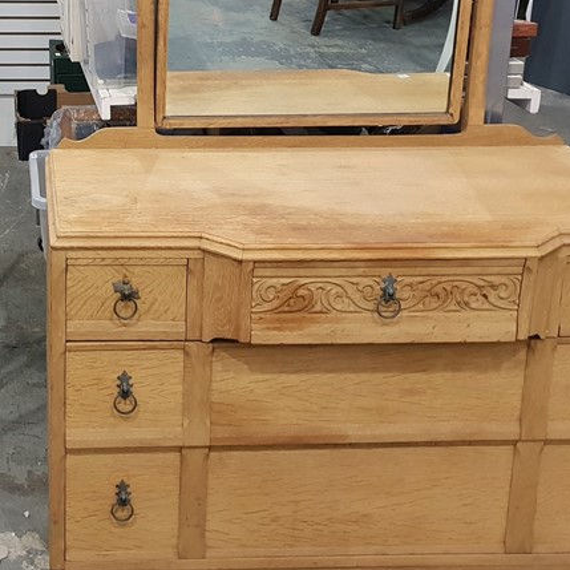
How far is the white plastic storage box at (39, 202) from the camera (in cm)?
282.0
